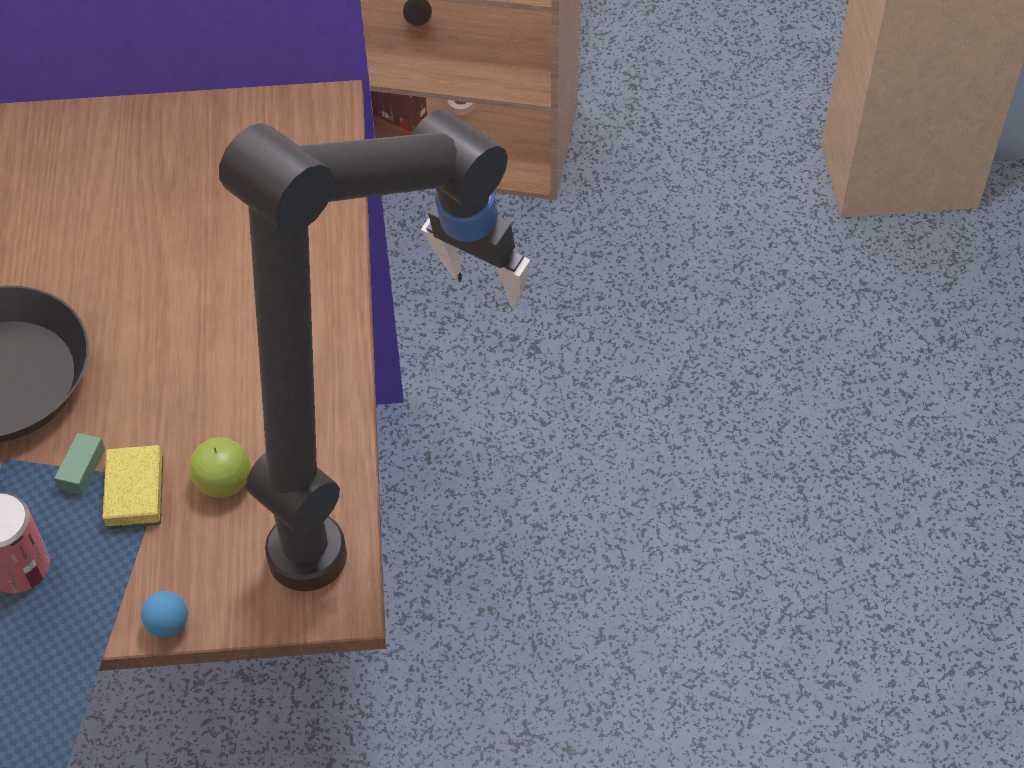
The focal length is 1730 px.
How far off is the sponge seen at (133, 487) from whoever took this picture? 2.07 m.
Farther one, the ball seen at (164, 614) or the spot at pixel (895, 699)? The spot at pixel (895, 699).
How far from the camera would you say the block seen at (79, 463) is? 2.09 m.
